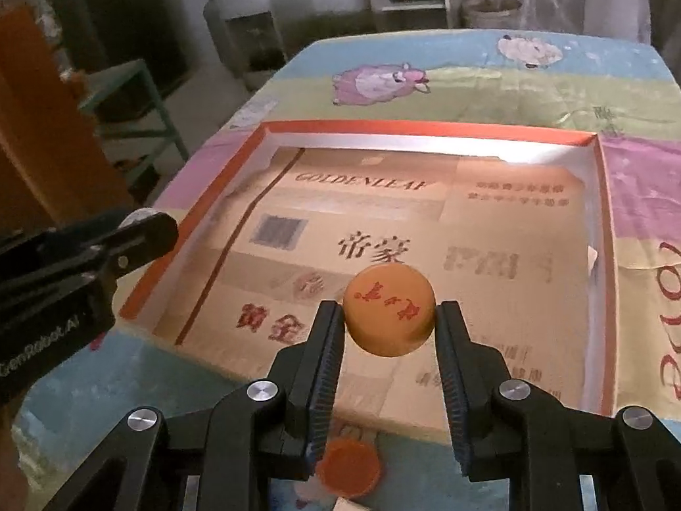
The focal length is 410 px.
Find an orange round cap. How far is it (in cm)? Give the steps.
Pixel: (390, 314)
Edge pixels: (384, 264), (396, 357)
Span in pixels = sqrt((396 - 384)**2 + (357 - 264)**2) = 94 px
Real span ~ 2.9 cm
Distance = focal length * real span / span in pixels = 410 * 2.9 / 94 = 12.6 cm
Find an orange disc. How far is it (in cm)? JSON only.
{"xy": [348, 467], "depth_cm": 16.6}
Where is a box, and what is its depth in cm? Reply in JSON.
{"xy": [426, 133], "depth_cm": 32.6}
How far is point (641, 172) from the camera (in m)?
0.286
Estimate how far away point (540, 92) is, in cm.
39.3
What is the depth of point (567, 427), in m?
0.062
